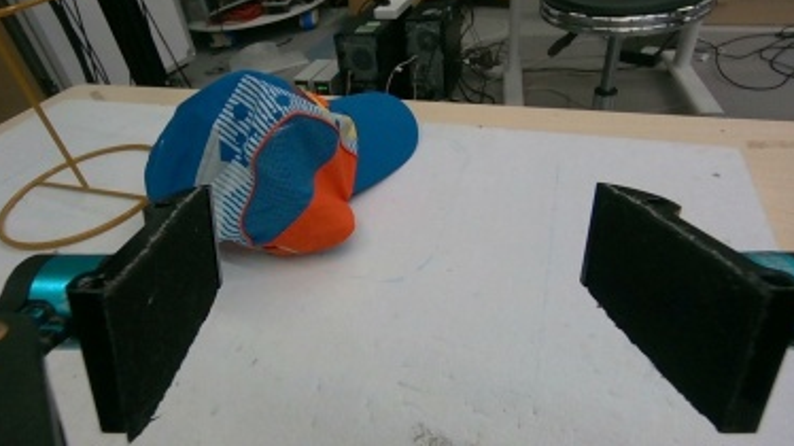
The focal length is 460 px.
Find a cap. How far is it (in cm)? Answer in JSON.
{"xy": [287, 151], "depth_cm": 30.3}
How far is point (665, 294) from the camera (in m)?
0.08
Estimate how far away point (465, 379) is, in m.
0.24
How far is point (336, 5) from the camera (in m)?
3.28
